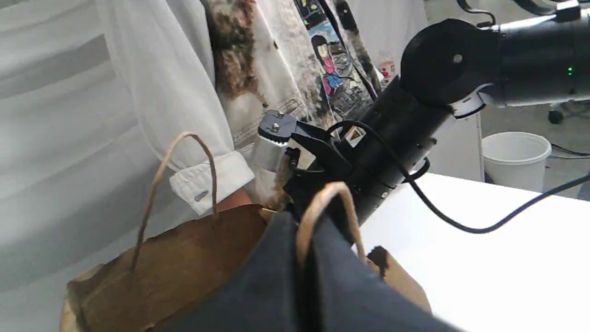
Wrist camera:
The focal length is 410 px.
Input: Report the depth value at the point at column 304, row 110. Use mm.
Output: 657 mm
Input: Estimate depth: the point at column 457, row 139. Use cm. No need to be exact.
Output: 154 cm
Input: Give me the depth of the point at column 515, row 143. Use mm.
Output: 1873 mm
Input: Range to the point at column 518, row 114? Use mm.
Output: 2773 mm
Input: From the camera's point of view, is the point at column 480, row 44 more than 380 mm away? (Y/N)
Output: N
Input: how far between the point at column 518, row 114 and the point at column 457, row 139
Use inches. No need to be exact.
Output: 60 in
